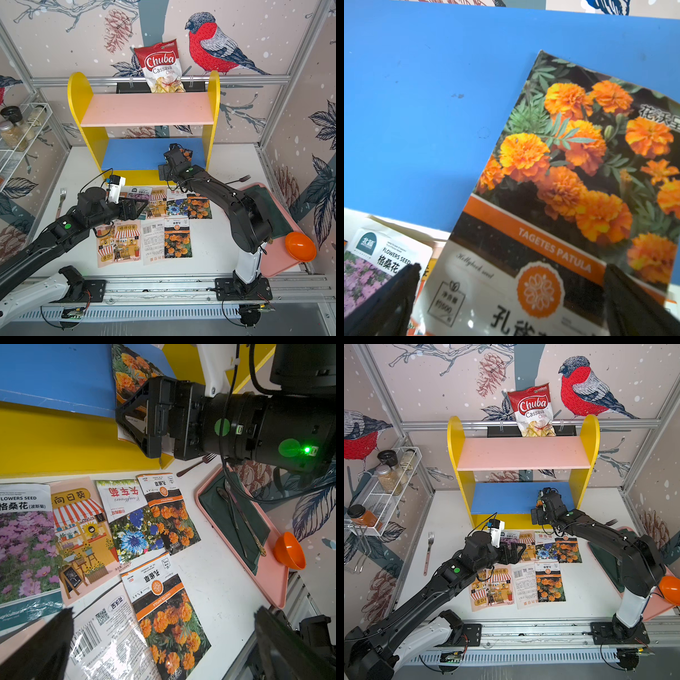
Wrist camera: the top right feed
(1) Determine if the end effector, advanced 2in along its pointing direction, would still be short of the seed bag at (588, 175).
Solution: nope
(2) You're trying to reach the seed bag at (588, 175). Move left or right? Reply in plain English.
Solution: In this image, the seed bag at (588, 175) sits on the gripper's right.
